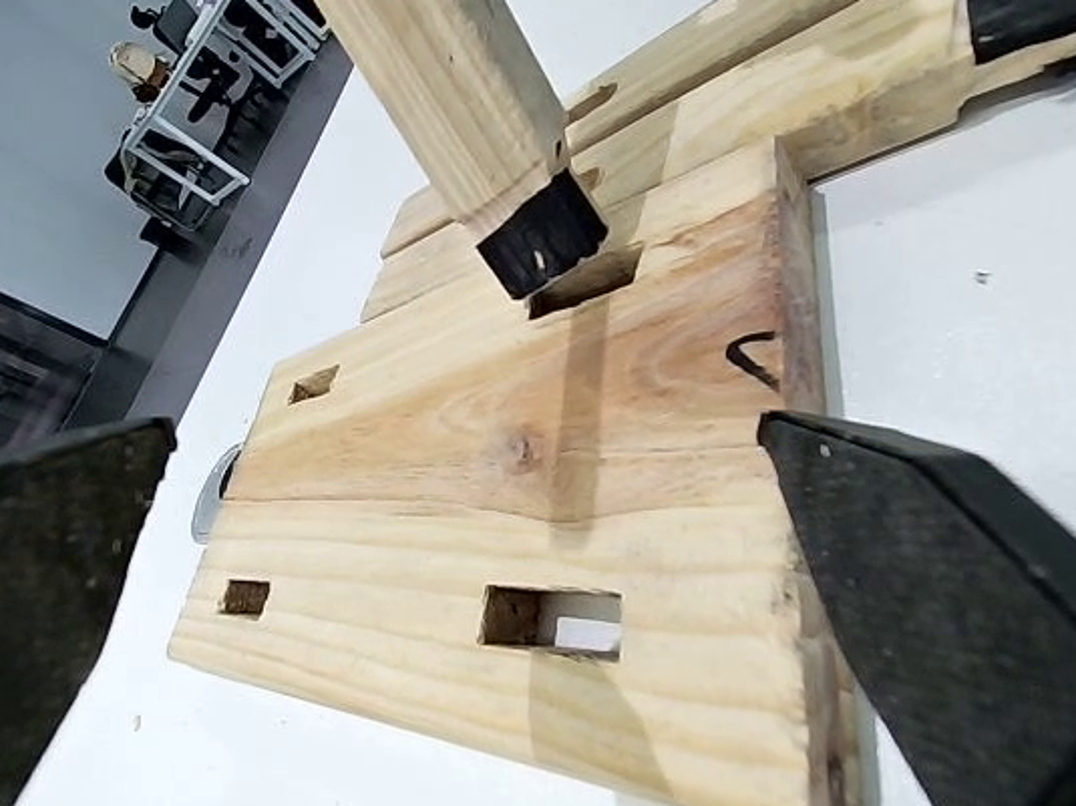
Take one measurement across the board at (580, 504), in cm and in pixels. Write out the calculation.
Actual size ≈ 14.9 cm
Edges: (509, 756), (673, 182)
Apparent size = √((673 − 509)² + (756 − 182)²) = 597 px
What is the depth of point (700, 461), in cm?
12.4
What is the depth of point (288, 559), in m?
0.220
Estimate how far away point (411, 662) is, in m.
0.158
